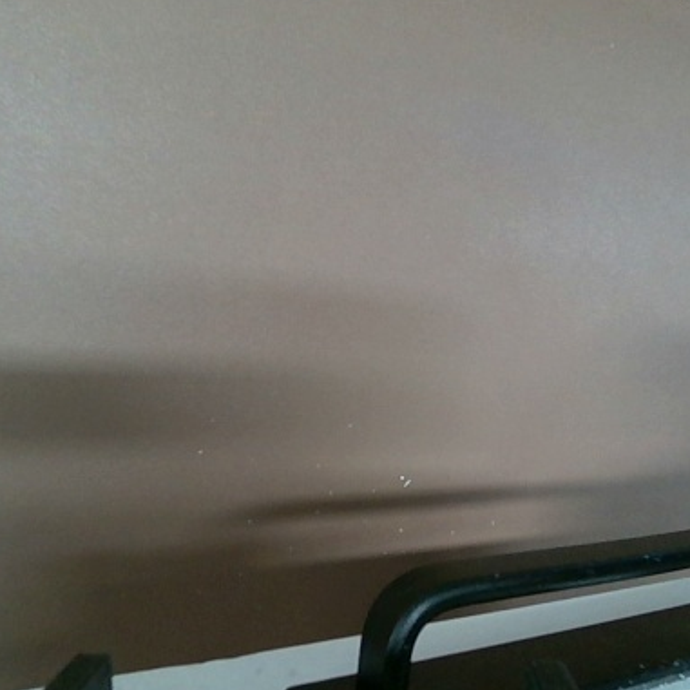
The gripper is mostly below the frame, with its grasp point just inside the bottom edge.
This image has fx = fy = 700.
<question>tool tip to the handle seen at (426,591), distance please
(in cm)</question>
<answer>around 3.2 cm</answer>
